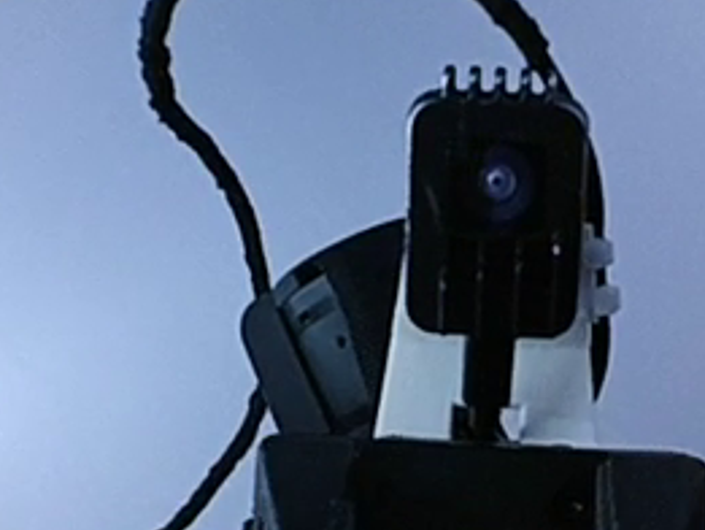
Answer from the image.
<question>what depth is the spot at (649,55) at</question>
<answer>I'd say 0.718m.</answer>
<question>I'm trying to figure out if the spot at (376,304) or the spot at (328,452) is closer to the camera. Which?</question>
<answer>The spot at (328,452), I think.</answer>
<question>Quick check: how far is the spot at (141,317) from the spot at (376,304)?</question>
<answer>Estimated: 0.434m.</answer>
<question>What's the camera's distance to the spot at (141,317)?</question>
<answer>Approximately 0.667m.</answer>
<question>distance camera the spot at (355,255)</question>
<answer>The spot at (355,255) sits about 0.272m away.</answer>
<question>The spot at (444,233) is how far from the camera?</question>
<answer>Approximately 0.184m.</answer>
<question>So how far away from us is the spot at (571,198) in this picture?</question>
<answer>0.176m or so.</answer>
